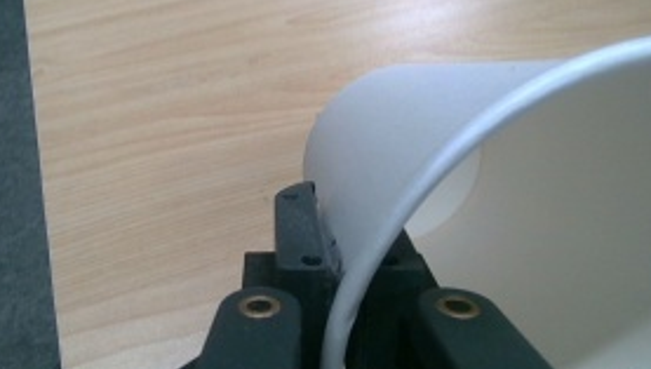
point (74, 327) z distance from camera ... 21.1 cm
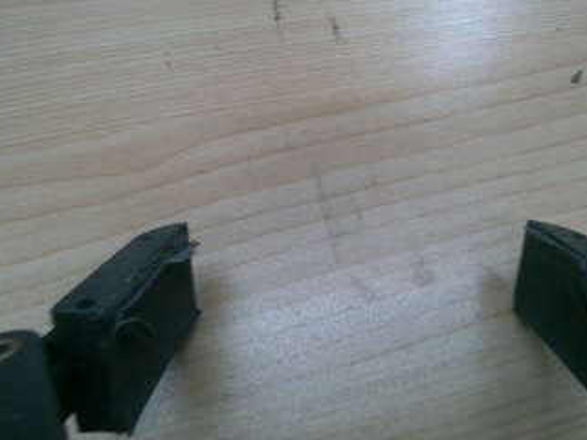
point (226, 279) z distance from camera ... 10.9 cm
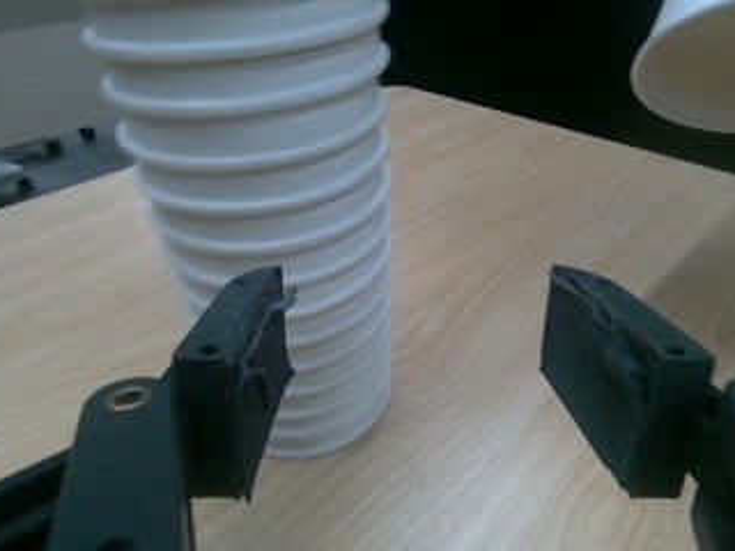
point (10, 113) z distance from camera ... 122.7 cm
